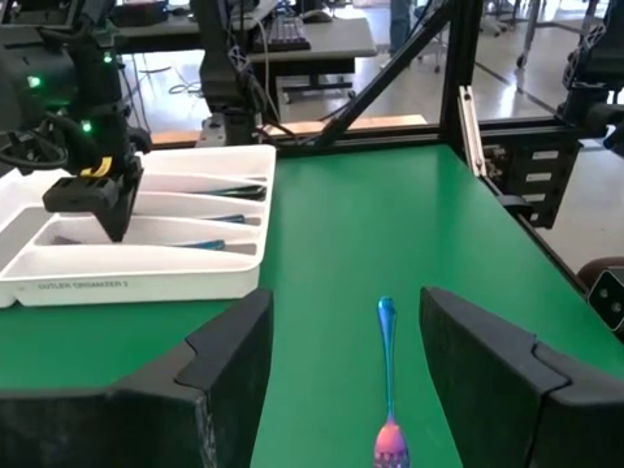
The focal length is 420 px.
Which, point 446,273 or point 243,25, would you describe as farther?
point 243,25

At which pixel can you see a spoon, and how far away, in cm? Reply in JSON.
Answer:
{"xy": [388, 389], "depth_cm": 34.2}

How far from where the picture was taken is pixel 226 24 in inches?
24.30

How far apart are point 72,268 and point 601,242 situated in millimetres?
2219

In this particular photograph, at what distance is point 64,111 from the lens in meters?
0.386

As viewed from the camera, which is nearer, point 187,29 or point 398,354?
point 398,354

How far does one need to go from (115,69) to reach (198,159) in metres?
0.250

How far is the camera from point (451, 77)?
0.684m

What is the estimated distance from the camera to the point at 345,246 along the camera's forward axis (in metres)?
0.512

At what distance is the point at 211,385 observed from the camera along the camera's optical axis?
0.060 metres

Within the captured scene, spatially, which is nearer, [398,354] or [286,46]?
[398,354]

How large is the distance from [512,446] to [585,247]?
7.344 ft

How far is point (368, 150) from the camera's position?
2.437 ft

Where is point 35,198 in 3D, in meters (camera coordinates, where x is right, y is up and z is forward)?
(-0.410, 0.053, 0.621)

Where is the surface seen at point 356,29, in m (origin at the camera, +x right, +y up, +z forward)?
(0.150, 0.684, 1.409)

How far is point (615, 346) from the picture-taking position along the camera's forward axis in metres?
0.365

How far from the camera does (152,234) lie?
1.674ft

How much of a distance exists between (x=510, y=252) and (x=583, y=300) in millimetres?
93
